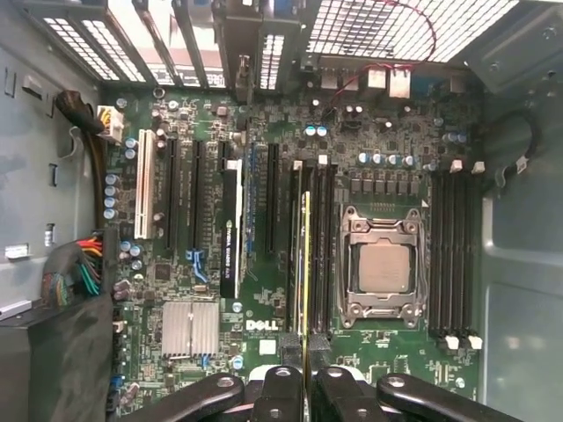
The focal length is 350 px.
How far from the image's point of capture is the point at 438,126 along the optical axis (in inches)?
12.05

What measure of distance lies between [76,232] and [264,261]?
14.3 centimetres

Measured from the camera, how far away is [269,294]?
291 mm

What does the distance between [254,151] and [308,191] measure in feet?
0.185

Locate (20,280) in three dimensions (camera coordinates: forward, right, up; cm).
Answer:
(19.2, -14.5, -3.6)

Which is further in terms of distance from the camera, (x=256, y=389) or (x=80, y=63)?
(x=80, y=63)

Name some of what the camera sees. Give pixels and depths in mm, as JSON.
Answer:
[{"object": "square processor socket", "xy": [383, 268], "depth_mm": 291}]

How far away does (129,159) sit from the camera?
0.281 m

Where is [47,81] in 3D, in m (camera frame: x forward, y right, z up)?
(0.211, -0.142, 0.083)

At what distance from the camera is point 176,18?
7.38 inches

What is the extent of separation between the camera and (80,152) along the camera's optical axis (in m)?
0.251

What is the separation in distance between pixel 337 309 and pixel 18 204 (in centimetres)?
23.5

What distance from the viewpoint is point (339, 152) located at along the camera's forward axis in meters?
0.297

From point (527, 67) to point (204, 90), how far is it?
0.765 feet

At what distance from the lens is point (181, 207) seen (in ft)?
0.940

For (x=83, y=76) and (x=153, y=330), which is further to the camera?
(x=153, y=330)

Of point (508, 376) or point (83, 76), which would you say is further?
point (508, 376)

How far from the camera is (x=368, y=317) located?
29.2 centimetres
